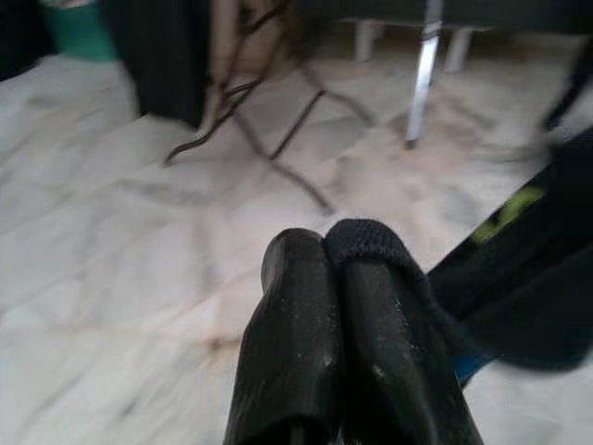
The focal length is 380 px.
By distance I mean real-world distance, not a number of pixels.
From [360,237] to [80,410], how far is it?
919 mm

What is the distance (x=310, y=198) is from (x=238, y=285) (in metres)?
0.34

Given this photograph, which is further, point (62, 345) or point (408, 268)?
point (62, 345)

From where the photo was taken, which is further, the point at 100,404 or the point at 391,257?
the point at 100,404

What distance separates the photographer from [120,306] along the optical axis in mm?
883

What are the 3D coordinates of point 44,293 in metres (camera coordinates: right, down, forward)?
(-0.626, 0.175, 0.910)

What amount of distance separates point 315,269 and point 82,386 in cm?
92.3

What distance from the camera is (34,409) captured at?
30.44 inches

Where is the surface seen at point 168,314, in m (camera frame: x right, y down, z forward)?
(-0.308, 0.216, 0.867)

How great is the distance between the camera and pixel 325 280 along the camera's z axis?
68 mm

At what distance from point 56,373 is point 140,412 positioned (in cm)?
21.6

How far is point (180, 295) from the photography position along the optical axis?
0.90 m

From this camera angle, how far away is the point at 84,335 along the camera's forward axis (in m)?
0.85

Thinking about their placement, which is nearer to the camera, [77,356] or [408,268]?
[408,268]

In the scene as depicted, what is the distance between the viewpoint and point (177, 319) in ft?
2.83

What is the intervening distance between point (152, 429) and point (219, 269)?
36.7 centimetres

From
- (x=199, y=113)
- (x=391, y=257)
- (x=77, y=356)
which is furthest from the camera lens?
(x=77, y=356)

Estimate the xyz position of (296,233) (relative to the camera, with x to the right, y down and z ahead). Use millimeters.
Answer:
(-1, 2, 83)

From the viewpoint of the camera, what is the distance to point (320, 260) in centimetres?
7.3

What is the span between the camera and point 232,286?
90.7 centimetres

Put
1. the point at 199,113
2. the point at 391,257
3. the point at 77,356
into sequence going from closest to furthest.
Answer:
the point at 391,257 < the point at 199,113 < the point at 77,356

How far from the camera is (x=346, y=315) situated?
0.06 meters

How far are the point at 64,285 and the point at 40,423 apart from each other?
0.31 meters
